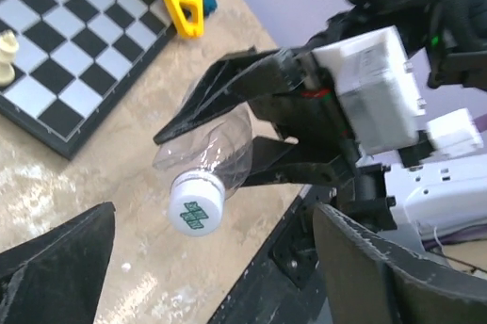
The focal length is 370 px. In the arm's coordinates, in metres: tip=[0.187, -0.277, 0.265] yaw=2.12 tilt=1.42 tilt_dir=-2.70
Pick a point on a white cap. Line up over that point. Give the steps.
White cap: at (196, 203)
Going straight down, the gripper lands at: (52, 298)
Error right in the image: about 0.014 m
Error up in the image: about 0.019 m
Image right, in the arm's axes = (cos(yaw), sin(yaw)) = (cos(2.12), sin(2.12)) = (-0.522, 0.853)
Image up, in the arm's axes = (-sin(yaw), cos(yaw)) = (-0.853, -0.522)
Move = error right * image right + error up * image up = 0.014 * (-0.522, 0.853) + 0.019 * (-0.853, -0.522) = (-0.024, 0.002) m
New position = tip + move = (0.187, -0.277) + (-0.024, 0.002) = (0.163, -0.275) m
Distance to move = sqrt((-0.024)^2 + 0.002^2) = 0.024 m
Lined up before the move (within 0.02 m)? 0.024 >= 0.02, so no
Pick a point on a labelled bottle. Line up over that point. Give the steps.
Labelled bottle: at (206, 162)
Going straight down, the gripper lands at: (52, 298)
Error right in the image: about 0.024 m
Error up in the image: about 0.051 m
Image right, in the arm's axes = (cos(yaw), sin(yaw)) = (cos(2.12), sin(2.12)) = (-0.522, 0.853)
Image up, in the arm's axes = (-sin(yaw), cos(yaw)) = (-0.853, -0.522)
Move = error right * image right + error up * image up = 0.024 * (-0.522, 0.853) + 0.051 * (-0.853, -0.522) = (-0.056, -0.006) m
New position = tip + move = (0.187, -0.277) + (-0.056, -0.006) = (0.131, -0.283) m
Distance to move = sqrt((-0.056)^2 + (-0.006)^2) = 0.056 m
Lined up before the move (within 0.02 m)? 0.056 >= 0.02, so no
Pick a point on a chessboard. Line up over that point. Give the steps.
Chessboard: at (89, 21)
Going straight down, the gripper lands at: (52, 298)
Error right in the image: about -0.040 m, ignoring height (the point only appears right of the landing spot because of the viewpoint)
Error up in the image: about 0.312 m
Image right, in the arm's axes = (cos(yaw), sin(yaw)) = (cos(2.12), sin(2.12)) = (-0.522, 0.853)
Image up, in the arm's axes = (-sin(yaw), cos(yaw)) = (-0.853, -0.522)
Move = error right * image right + error up * image up = -0.040 * (-0.522, 0.853) + 0.312 * (-0.853, -0.522) = (-0.245, -0.197) m
New position = tip + move = (0.187, -0.277) + (-0.245, -0.197) = (-0.058, -0.474) m
Distance to move = sqrt((-0.245)^2 + (-0.197)^2) = 0.314 m
Lined up before the move (within 0.02 m)? 0.314 >= 0.02, so no
